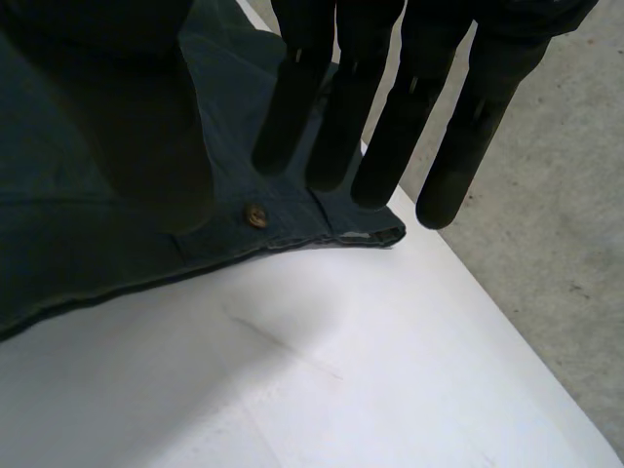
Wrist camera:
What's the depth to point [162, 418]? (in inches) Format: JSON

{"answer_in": 5.9}

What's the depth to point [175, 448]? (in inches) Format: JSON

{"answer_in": 5.7}

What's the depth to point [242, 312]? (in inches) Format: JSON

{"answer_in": 8.5}

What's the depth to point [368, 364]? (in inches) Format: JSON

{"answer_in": 10.3}

